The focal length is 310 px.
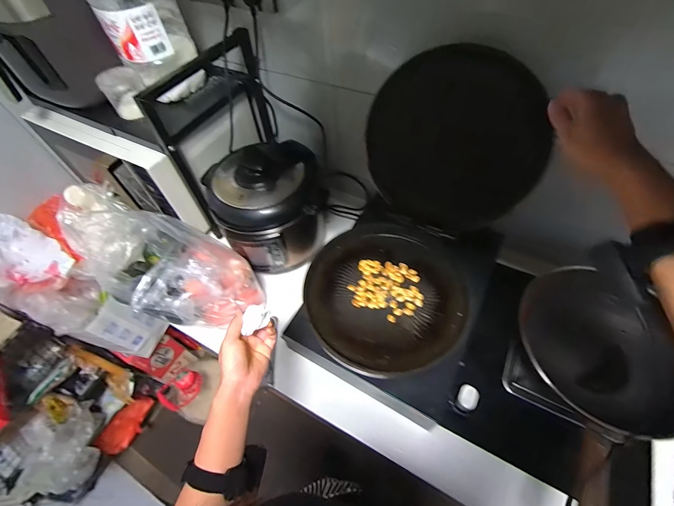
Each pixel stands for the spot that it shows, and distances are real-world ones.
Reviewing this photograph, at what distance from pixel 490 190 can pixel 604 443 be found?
45.2 cm

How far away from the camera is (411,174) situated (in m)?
0.667

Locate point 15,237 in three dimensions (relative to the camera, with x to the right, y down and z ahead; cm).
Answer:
(-83.6, -4.1, 81.4)

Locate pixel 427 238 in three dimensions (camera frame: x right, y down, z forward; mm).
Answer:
(203, -31, 698)

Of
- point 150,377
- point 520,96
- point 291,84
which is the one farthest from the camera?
point 150,377

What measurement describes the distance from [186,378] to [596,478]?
3.447ft

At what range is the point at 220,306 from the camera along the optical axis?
71.4 cm

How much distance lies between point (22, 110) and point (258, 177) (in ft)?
2.155

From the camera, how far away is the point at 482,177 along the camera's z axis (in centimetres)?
64.4

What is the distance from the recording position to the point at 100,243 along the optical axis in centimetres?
77.7

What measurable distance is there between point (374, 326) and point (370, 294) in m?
0.071

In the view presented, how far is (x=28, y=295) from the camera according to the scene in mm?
825

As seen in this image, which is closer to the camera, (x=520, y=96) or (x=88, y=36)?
(x=520, y=96)

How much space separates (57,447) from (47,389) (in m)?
0.172

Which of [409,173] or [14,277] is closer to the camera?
[409,173]

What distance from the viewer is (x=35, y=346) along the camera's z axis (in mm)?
951

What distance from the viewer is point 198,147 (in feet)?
2.560

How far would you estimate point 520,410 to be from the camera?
2.079 ft

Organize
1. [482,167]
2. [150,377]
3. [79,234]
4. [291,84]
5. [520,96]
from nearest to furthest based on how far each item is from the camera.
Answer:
[520,96], [482,167], [79,234], [291,84], [150,377]

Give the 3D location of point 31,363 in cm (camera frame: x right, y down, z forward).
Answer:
(-93.6, 33.7, 95.9)

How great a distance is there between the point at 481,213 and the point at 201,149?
68.1 cm

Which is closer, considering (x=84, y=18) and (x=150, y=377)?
(x=84, y=18)

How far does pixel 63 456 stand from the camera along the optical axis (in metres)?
0.858
